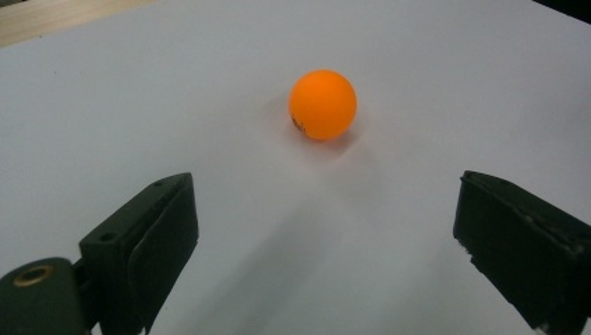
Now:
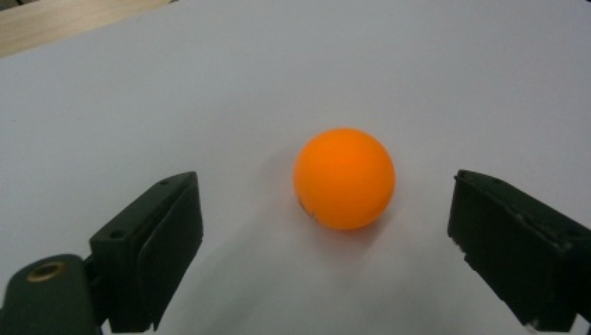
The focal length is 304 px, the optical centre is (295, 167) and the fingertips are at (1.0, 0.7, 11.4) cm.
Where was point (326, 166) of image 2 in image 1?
[310, 91]
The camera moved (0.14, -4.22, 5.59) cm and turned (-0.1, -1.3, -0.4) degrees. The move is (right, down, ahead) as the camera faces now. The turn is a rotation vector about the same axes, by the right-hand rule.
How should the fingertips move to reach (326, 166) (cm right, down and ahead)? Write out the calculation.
In image 1: (310, 91)
Lens distortion: small
Corrected for the turn = (310, 91) rotated by (0.1, 1.3, 0.4) degrees = (317, 90)
Shift in y = 90 - 166 = -76 px
Pixels from centre = 90 - 167 = -77 px
Depth = (focal length · move down - pixels from centre · move ahead) / shift = (304 · (-4.22) - (-77) · 5.59) / (-76) = (-1282.88 - (-430.43)) / (-76) = -852.45 / (-76) = 11.2 cm
Right of the camera = (x - centre x) · depth / focal length = (326 - 295) · 11.2 / 304 = 1.1 cm
Down from the camera = (y - centre y) · depth / focal length = (166 - 167) · 11.2 / 304 = 0.0 cm
Offset = (right, down, depth) - fingertips = (1.1, 0.0, 11.2) - (1.0, 0.7, 11.4) = (0.1, -0.7, -0.2) cm
Between the fingers? yes
